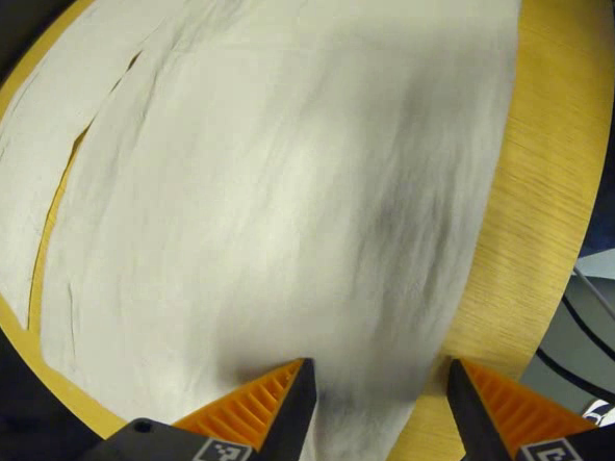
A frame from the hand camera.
Nearer to camera: the surface at <101, 188>, or the surface at <347, 283>?
[A] the surface at <347, 283>
[B] the surface at <101, 188>
[A] the surface at <347, 283>
What distance separates the surface at <277, 162> from the camera?
[A] 0.077 m
[B] 0.160 m
[C] 0.018 m
[D] 0.037 m
[B] 0.160 m
Camera distance of the surface at <409, 111>?
[A] 0.146 m
[B] 0.217 m
[A] 0.146 m
What is the direct line distance between the surface at <347, 283> and the surface at <540, 196>?
[A] 0.104 m
[B] 0.267 m
[C] 0.429 m
[D] 0.167 m
[A] 0.104 m
the depth at the surface at <359, 328>?
[A] 0.249 m
[B] 0.143 m
[B] 0.143 m
